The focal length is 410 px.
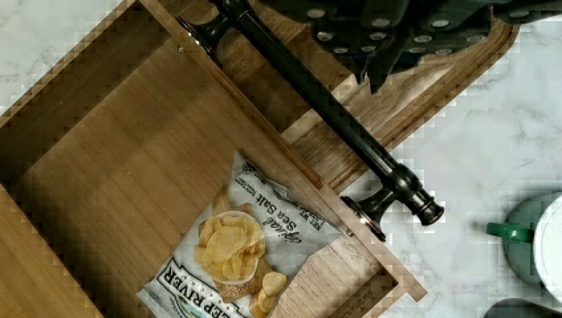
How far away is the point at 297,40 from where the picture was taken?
0.451 m

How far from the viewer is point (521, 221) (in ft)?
1.264

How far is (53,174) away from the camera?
1.461ft

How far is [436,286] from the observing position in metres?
0.432

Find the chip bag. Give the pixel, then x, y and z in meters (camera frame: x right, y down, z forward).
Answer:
(248, 255), at (-0.035, 0.091, 0.369)

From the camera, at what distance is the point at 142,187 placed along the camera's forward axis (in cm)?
43.4

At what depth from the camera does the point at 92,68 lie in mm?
407

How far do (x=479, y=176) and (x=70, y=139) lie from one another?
0.442 m

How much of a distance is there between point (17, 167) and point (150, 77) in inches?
6.68

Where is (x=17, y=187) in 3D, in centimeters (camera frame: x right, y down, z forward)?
(-29.4, 3.6, 44.7)

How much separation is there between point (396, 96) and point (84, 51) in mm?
313

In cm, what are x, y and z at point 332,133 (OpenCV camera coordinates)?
(4.8, -2.3, 43.9)

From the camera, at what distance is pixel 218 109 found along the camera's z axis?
0.438 meters

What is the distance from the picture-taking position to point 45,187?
0.444 metres

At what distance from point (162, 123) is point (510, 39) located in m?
0.382
